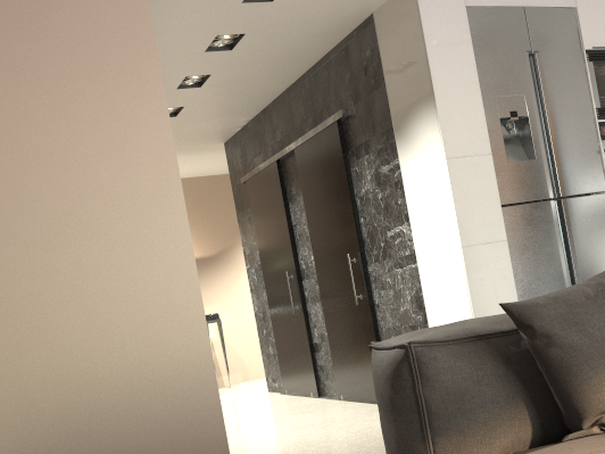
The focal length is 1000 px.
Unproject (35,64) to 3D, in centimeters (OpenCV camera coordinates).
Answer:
(-108, -66, 434)

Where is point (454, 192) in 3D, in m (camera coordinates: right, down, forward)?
(0.86, -0.19, 5.62)

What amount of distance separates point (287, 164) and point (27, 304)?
14.2ft

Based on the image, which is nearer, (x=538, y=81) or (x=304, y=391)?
(x=538, y=81)

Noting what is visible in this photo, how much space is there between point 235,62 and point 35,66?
2.78 meters

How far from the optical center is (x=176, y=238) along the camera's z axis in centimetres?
441

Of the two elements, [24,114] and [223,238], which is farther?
[223,238]

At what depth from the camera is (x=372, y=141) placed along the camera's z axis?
6.57 metres

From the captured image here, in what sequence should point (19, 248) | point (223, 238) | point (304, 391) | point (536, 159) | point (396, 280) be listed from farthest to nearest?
point (223, 238)
point (304, 391)
point (396, 280)
point (536, 159)
point (19, 248)

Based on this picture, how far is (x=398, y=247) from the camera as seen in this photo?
21.0 ft

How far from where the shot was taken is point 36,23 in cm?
436

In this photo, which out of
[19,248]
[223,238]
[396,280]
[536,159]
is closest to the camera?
[19,248]

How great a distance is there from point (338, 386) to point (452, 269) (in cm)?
237

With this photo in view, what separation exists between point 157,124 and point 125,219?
433mm

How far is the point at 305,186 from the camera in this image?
7865mm

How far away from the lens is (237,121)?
29.9 ft

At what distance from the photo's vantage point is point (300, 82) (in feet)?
25.4

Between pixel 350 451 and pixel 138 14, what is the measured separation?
2377 mm

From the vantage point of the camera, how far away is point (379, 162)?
6.51 metres

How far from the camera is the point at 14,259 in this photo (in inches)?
166

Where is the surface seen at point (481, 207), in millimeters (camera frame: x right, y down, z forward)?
(1029, -114, 5688)

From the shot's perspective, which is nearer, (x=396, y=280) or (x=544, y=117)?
(x=544, y=117)

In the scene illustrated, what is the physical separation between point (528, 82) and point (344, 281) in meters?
2.15
